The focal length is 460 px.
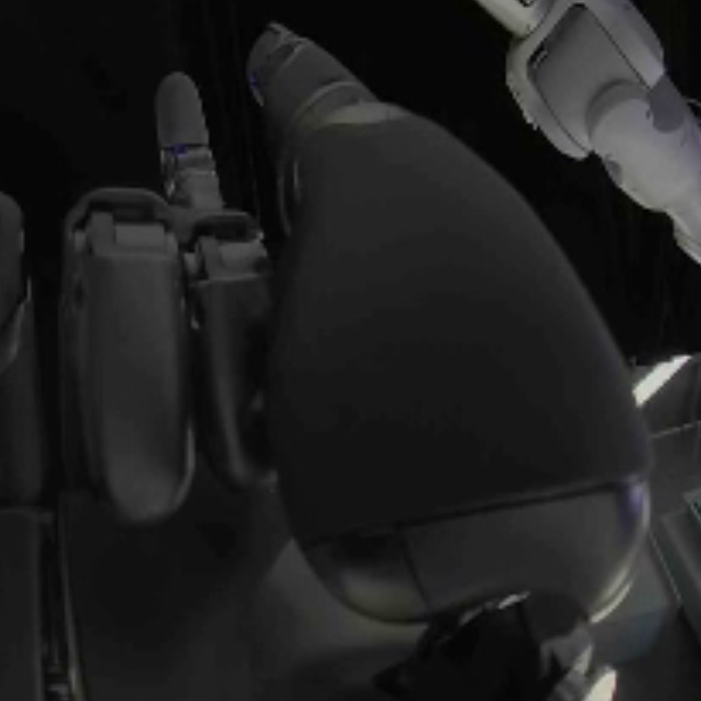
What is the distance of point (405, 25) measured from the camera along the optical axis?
930 mm

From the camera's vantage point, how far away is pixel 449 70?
97.2 centimetres

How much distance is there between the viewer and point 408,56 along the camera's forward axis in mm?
955

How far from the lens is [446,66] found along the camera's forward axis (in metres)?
0.969

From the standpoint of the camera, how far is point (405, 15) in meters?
0.922

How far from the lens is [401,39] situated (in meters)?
0.940

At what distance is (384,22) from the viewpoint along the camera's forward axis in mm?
922

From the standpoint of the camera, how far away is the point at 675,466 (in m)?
2.614
